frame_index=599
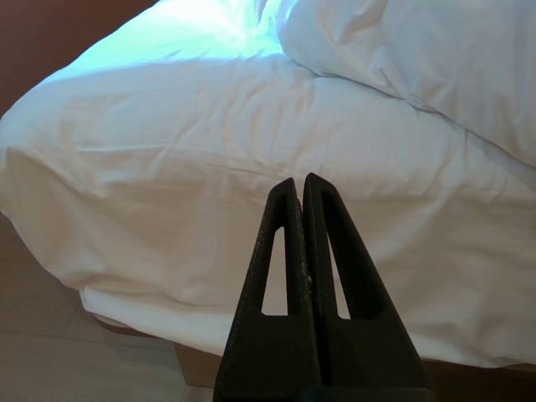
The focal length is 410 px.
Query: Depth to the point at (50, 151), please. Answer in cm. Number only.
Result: 45.2
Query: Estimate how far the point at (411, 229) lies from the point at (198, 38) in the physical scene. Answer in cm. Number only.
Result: 42.1
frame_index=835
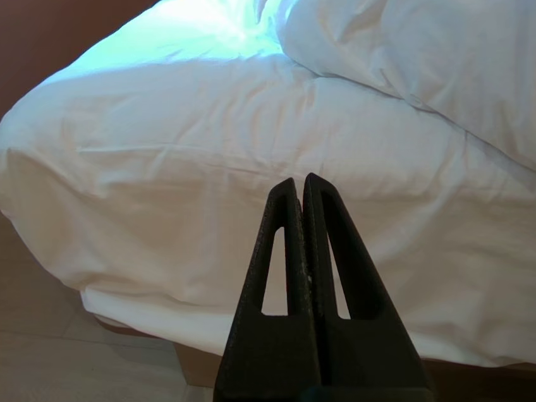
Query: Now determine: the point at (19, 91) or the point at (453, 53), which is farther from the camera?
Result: point at (19, 91)
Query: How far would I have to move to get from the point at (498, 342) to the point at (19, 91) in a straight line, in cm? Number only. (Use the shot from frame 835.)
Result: 163.0
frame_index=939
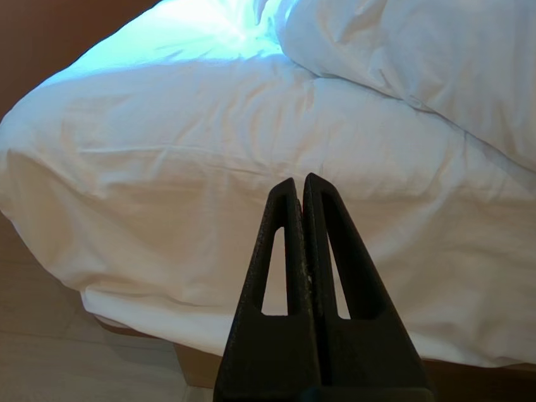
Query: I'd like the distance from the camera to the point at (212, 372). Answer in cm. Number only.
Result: 73.7
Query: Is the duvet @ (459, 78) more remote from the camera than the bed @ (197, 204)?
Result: nope
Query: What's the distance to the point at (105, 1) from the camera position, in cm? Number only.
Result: 195.0
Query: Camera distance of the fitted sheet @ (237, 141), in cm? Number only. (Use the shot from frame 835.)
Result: 41.9
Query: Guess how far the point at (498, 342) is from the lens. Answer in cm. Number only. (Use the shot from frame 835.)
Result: 44.1
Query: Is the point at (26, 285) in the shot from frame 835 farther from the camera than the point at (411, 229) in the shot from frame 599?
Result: yep
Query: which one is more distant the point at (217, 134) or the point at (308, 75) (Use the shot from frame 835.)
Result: point at (308, 75)
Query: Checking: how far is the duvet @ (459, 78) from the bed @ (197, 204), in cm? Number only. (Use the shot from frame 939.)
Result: 28.0
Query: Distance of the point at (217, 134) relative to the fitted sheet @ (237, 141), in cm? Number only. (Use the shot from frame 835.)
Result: 2.4
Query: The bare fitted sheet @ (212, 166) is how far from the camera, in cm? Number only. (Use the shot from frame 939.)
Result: 41.8
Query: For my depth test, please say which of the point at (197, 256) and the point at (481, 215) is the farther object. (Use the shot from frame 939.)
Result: point at (197, 256)
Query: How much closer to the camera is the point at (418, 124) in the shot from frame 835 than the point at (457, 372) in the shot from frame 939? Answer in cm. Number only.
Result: 21.8
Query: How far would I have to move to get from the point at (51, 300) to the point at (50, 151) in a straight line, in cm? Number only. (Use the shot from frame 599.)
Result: 63.8
